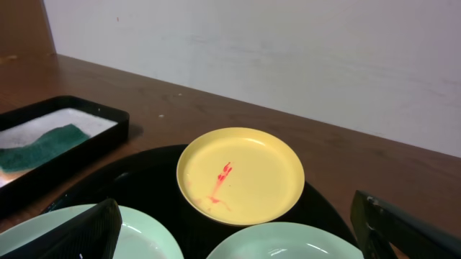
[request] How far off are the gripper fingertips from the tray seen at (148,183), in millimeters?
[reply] 272
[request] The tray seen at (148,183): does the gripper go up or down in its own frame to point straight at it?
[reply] down
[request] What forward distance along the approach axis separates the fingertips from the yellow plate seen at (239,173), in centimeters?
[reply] 22.3
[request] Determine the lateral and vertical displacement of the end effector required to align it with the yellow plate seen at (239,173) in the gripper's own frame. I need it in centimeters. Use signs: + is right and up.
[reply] 1.5, -13.8
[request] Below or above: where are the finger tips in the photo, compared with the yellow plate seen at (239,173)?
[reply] below
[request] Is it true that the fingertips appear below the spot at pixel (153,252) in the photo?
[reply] no
